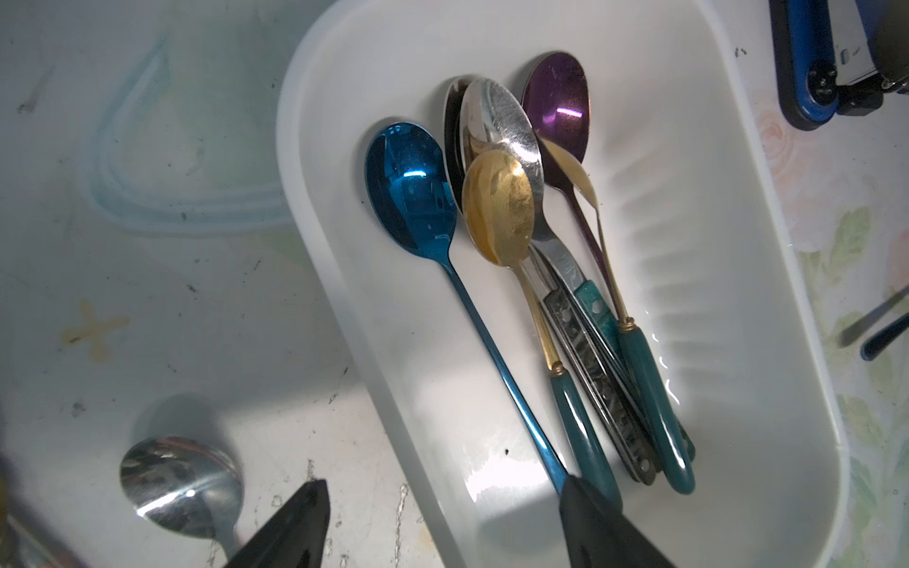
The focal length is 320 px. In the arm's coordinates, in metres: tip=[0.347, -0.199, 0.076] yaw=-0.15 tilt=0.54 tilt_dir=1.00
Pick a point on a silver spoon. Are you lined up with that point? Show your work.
Silver spoon: pixel (181, 483)
Where the gripper would land: (417, 409)
Error right in the image ≈ -0.090 m
Error up in the image ≈ -0.013 m
Image right, in the arm's axes = (cos(yaw), sin(yaw)) = (cos(-0.15), sin(-0.15)) = (0.989, -0.149)
Image up, in the arm's axes = (-sin(yaw), cos(yaw)) = (0.149, 0.989)
Move = error right × image right + error up × image up = -0.090 × (0.989, -0.149) + (-0.013) × (0.149, 0.989) = (-0.091, 0.001) m
New position = tip + move = (0.347, -0.199) + (-0.091, 0.001) = (0.256, -0.198) m
Distance to move = √((-0.091)² + 0.001²) = 0.091 m
Lined up (within 0.02 m)? 0.091 ≥ 0.02, so no
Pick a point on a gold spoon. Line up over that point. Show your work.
Gold spoon: pixel (497, 198)
Where the gripper would land: (417, 409)
Error right in the image ≈ 0.030 m
Error up in the image ≈ 0.089 m
Image right, in the arm's axes = (cos(yaw), sin(yaw)) = (cos(-0.15), sin(-0.15)) = (0.989, -0.149)
Image up, in the arm's axes = (-sin(yaw), cos(yaw)) = (0.149, 0.989)
Move = error right × image right + error up × image up = 0.030 × (0.989, -0.149) + 0.089 × (0.149, 0.989) = (0.043, 0.084) m
New position = tip + move = (0.347, -0.199) + (0.043, 0.084) = (0.390, -0.115) m
Distance to move = √(0.043² + 0.084²) = 0.094 m
Lined up already (within 0.02 m)? 0.094 ≥ 0.02, so no
